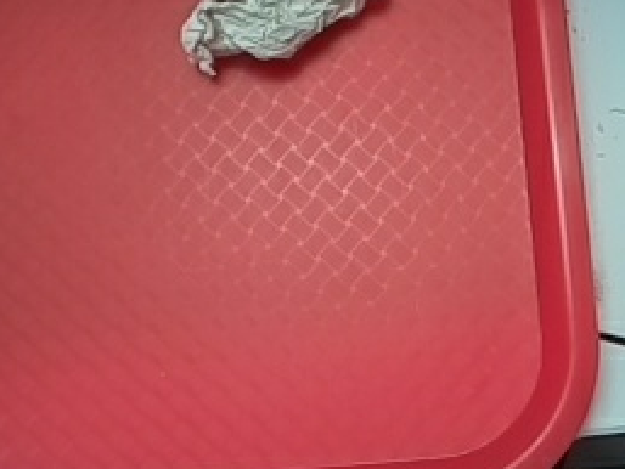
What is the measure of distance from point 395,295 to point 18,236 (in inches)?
5.63

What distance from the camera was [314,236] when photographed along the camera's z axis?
297 millimetres

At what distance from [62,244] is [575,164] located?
19.1cm

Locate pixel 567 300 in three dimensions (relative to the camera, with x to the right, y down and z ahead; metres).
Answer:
(0.088, 0.023, 0.271)

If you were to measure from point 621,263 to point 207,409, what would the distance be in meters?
0.161

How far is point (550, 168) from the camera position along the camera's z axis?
279 millimetres

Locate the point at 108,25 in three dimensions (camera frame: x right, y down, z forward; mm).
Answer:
(-78, -80, 319)

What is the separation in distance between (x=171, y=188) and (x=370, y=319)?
0.089 m

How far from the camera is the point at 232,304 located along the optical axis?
29.7cm

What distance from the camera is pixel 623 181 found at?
290mm

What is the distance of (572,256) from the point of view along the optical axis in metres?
0.273

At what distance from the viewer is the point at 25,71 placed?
0.321 metres

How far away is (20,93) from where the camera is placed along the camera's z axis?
12.59 inches

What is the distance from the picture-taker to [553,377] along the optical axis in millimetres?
274

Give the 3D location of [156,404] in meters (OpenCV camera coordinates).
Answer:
(-0.057, 0.062, 0.296)

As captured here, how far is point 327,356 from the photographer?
290 mm

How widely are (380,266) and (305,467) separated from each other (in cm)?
7.8

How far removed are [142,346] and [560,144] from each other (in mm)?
168
